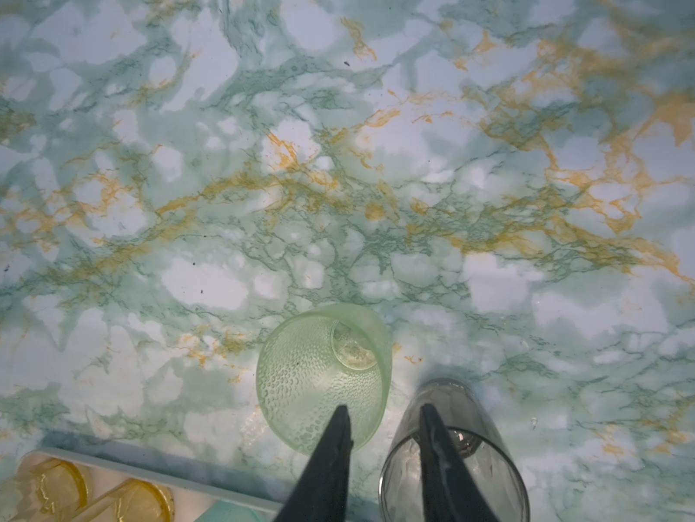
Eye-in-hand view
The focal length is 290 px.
Q: Need depth of the spot at pixel (567, 107) from the camera. Tell me briefly.
A: Maybe 7.5 inches.
Q: Does the spot at pixel (228, 380) appear deeper in the image than the spot at pixel (372, 204)? (yes/no)
A: Yes
Q: What's the distance between the spot at pixel (372, 204) and the spot at pixel (567, 107)? Tell me briefly.
A: Just about 6.0 inches.
Q: distance between the spot at pixel (431, 149) and the spot at pixel (268, 150)? Answer in a sentence.
A: That's roughly 5.3 inches.
Q: How far is it from the spot at pixel (546, 269) over to the spot at pixel (228, 380)? Answer in a sentence.
A: It's about 10.7 inches.
Q: Along the viewing direction, how far away is the spot at pixel (431, 149)? Answer in a sentence.
A: The spot at pixel (431, 149) sits about 8.5 inches away.
